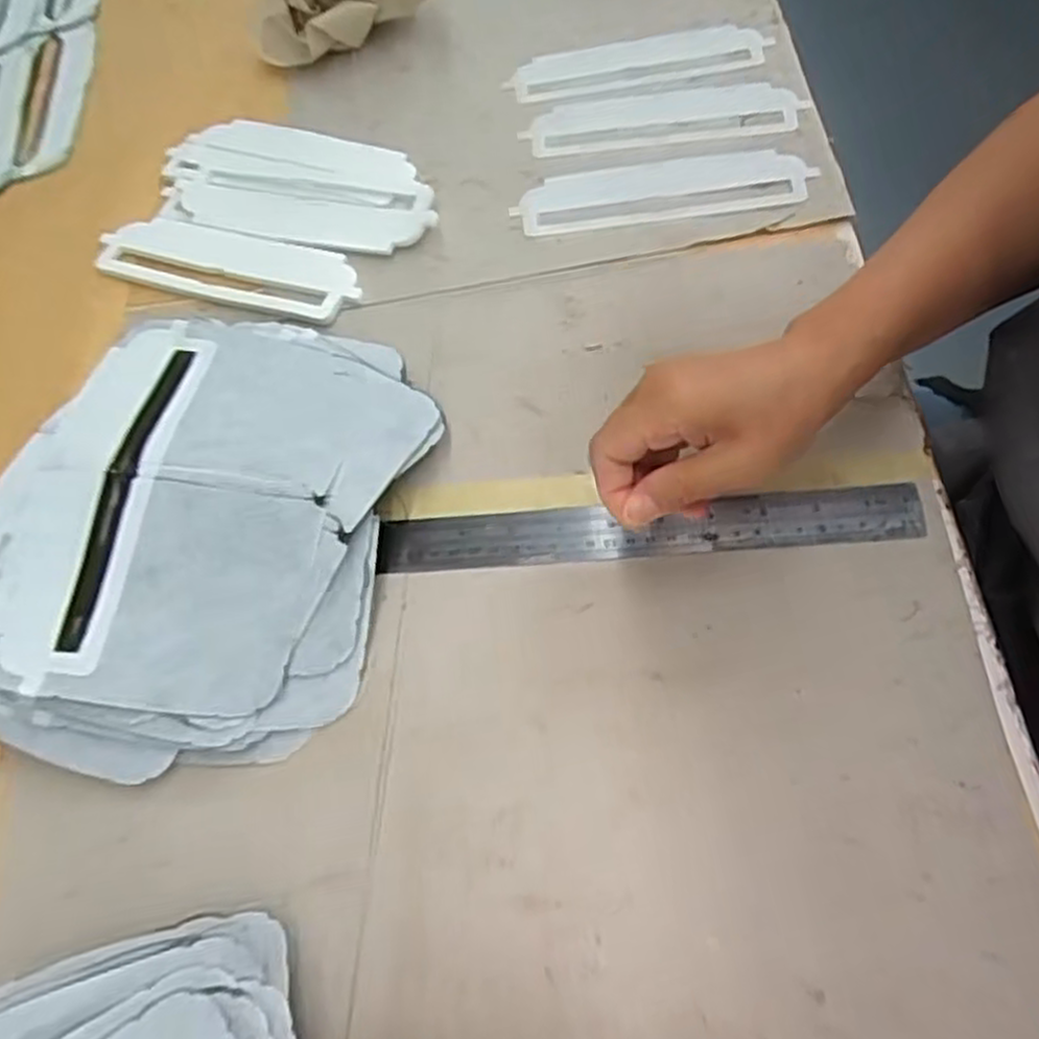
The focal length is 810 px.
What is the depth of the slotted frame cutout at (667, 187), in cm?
52.1
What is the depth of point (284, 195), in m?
0.544
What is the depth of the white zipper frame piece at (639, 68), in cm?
59.0
